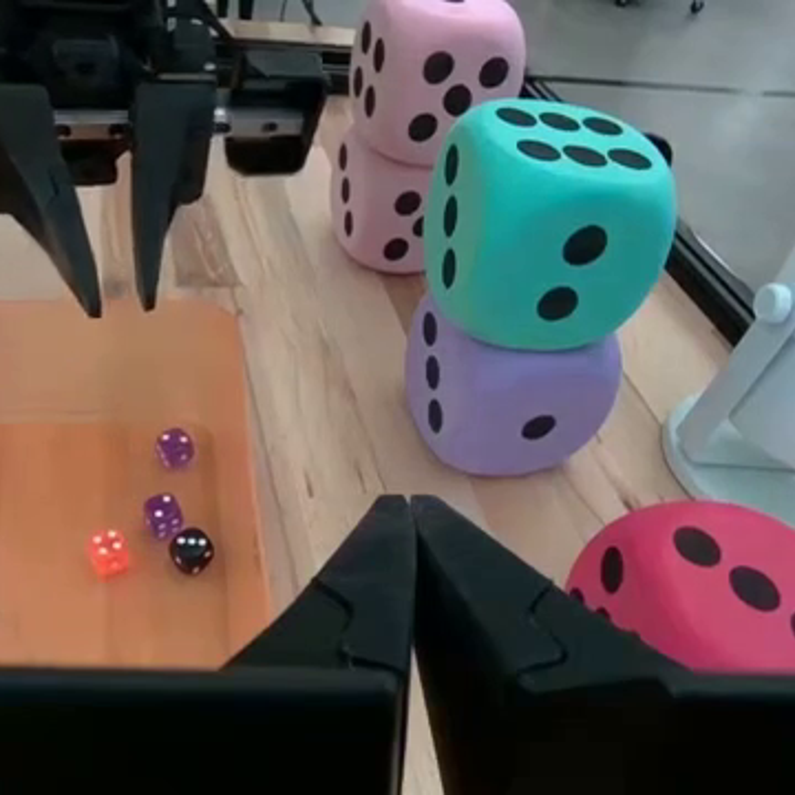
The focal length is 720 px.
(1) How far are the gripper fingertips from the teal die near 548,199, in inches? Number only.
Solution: 7.3
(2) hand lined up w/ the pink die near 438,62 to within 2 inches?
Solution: no
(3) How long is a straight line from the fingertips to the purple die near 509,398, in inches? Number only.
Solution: 8.8
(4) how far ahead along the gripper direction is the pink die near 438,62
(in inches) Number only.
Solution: 12.5
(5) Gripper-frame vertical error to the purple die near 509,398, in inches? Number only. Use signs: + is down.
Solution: 2.2
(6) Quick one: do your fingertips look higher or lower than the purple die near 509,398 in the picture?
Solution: lower
